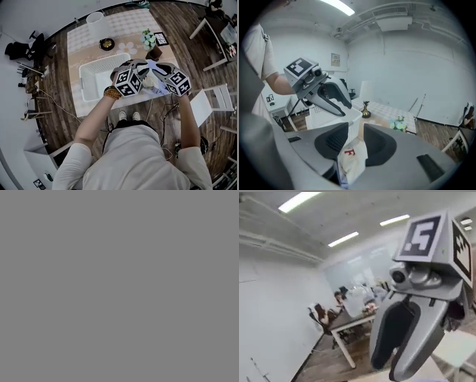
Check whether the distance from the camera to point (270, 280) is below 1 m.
no
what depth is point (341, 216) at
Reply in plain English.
4.09 m or so.
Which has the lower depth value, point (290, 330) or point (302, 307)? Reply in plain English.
Closer: point (290, 330)
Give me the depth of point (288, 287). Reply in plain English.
Close to 2.93 m.
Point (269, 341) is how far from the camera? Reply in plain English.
Approximately 1.72 m.
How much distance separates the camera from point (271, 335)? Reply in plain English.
About 1.82 m from the camera.
